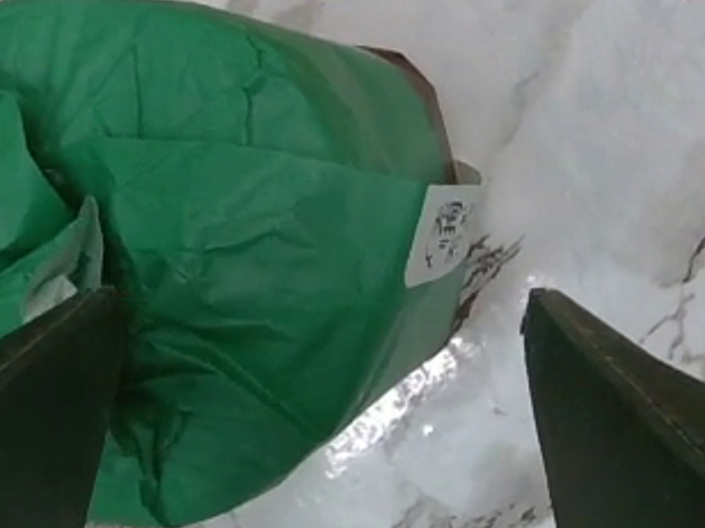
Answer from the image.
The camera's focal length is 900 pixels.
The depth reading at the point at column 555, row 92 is 0.25 m.
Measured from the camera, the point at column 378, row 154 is 0.17 m away.
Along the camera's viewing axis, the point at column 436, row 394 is 0.27 m out.
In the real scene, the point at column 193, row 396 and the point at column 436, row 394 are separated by 0.12 m, point to point.
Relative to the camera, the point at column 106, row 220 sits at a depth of 0.16 m.
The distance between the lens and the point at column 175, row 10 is 0.17 m.
